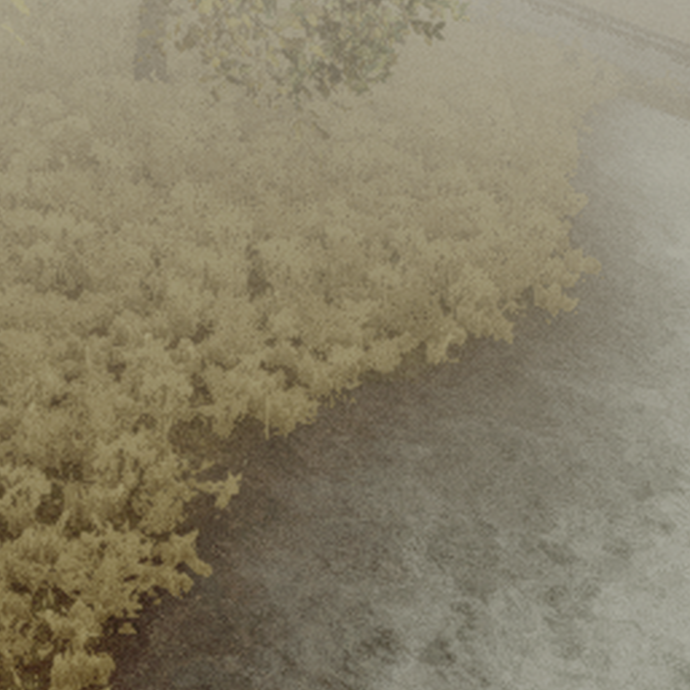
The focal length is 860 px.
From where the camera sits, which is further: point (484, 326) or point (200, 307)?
point (484, 326)

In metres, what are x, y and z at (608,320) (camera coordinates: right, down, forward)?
(3.86, -0.35, 12.05)

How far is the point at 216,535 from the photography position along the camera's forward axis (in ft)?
24.8

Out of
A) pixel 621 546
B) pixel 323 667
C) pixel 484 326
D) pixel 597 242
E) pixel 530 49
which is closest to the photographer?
pixel 323 667

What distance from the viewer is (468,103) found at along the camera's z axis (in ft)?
57.6

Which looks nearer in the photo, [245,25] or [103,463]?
[103,463]

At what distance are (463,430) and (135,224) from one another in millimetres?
4937

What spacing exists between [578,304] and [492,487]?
15.0 ft

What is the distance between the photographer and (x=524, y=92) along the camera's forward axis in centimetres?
1878

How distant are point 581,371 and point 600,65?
14.7m

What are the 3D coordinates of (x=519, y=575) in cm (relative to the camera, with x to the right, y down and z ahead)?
(166, 217, 772)

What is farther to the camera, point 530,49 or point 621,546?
point 530,49

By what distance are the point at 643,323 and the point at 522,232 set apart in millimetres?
2366

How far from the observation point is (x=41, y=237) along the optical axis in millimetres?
10573

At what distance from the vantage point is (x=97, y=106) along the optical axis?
1303 centimetres

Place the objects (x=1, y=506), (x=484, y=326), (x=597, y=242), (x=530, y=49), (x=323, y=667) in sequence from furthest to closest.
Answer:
(x=530, y=49) → (x=597, y=242) → (x=484, y=326) → (x=1, y=506) → (x=323, y=667)

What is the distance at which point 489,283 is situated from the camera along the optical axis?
11.0m

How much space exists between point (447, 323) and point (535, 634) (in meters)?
4.40

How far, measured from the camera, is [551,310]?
11879 mm

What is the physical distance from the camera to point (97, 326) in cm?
979

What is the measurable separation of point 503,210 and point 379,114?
3.81 m

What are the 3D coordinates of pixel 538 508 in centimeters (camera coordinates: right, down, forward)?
(202, 169, 851)

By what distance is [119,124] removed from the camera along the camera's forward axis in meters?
13.0
